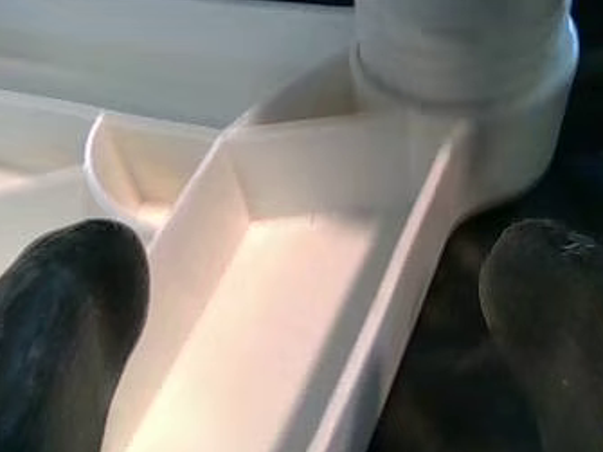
distance camera the surface at (447,24)

Approx. 16.2 centimetres

Depth of the surface at (362,164) from the viewer?

Approx. 17.8 centimetres

distance from camera to the surface at (450,296)?

Approx. 17.3 centimetres

Determine whether the surface at (215,382) or the surface at (315,114) is closer to the camera.

The surface at (215,382)

Tell me how far into the scene the surface at (242,337) sits, measured from the camera.

Approx. 16.3 centimetres

Tell me if the surface at (333,159) is nearer to the camera than 9 centimetres.

Nope

